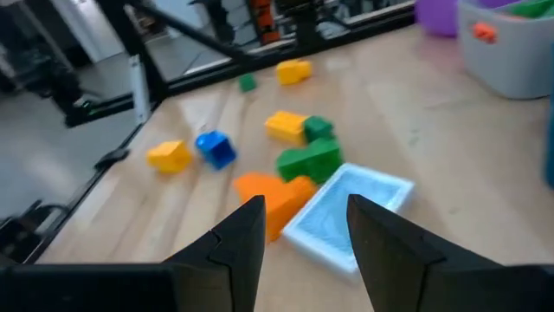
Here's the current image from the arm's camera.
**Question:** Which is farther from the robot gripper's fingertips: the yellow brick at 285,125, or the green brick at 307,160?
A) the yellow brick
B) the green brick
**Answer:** A

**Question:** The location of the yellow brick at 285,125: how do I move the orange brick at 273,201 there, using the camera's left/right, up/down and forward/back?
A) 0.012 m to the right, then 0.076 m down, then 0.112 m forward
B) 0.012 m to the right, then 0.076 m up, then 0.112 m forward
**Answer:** B

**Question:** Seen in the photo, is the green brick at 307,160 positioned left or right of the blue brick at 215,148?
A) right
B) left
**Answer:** A

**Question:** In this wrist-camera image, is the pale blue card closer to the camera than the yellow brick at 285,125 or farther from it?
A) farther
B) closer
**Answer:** B

